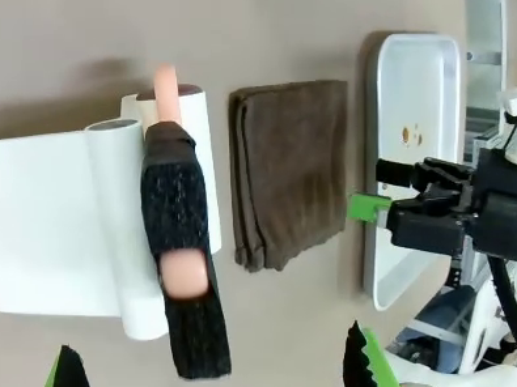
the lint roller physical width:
2.0 centimetres.
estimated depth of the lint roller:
15.2 centimetres.
